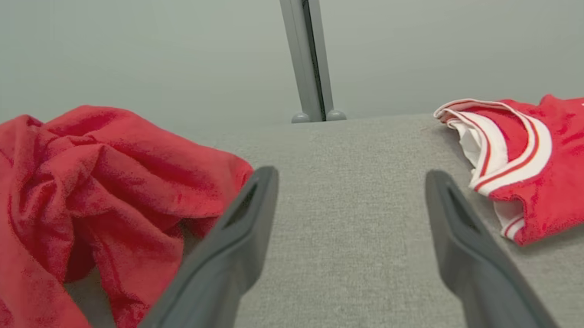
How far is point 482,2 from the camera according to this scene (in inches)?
21.89

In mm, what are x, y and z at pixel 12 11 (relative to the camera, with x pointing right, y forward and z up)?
(-505, 747, 280)

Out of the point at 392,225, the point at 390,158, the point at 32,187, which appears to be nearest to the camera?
the point at 32,187

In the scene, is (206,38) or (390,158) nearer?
(390,158)

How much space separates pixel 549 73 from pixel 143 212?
2.200 feet

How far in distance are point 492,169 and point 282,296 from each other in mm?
169

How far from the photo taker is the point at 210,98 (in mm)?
762

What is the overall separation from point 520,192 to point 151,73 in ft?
2.312

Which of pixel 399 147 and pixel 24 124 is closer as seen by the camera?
pixel 24 124

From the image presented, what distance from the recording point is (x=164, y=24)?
0.698 m

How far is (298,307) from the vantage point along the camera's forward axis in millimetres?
220

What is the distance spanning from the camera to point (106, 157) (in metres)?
0.205

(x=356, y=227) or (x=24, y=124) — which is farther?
(x=356, y=227)

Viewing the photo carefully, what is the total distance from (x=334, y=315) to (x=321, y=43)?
1.768ft

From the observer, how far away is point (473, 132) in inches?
11.03

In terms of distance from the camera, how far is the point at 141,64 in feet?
2.466

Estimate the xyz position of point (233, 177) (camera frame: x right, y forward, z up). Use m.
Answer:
(-0.042, 0.282, -0.010)

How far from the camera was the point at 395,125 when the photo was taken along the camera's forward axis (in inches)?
15.77

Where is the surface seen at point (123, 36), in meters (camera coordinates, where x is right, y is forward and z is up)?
(-0.302, 0.727, 0.233)

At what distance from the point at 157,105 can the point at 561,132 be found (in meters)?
0.719

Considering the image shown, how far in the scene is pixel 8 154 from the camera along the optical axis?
19.2 cm

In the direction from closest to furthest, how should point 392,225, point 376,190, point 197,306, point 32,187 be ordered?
point 197,306, point 32,187, point 392,225, point 376,190

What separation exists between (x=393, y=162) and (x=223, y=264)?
0.266 m
